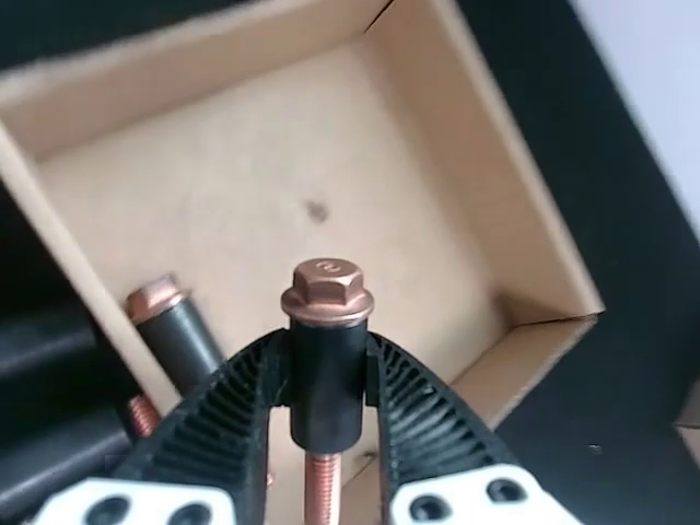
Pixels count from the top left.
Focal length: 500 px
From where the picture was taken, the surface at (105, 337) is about seventeen centimetres away.
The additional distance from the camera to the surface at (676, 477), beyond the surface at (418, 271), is six centimetres.
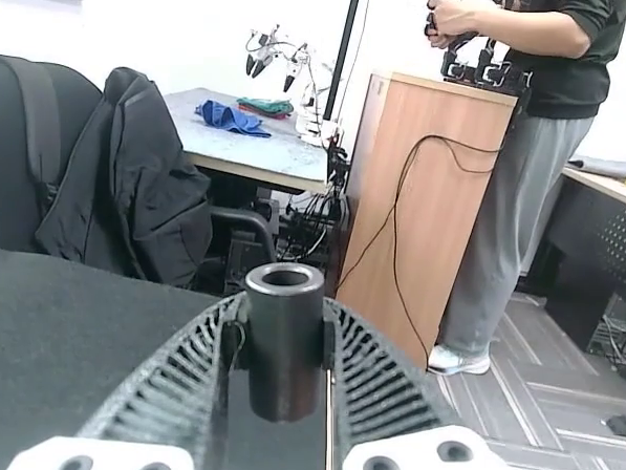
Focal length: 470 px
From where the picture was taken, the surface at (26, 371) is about thirty-one centimetres away.
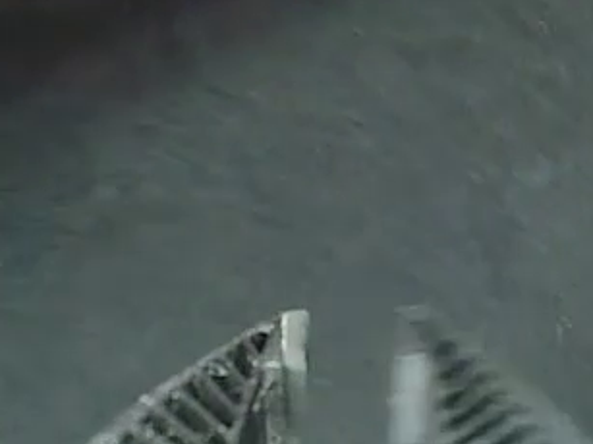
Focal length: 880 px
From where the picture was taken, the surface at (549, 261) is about nineteen centimetres away.
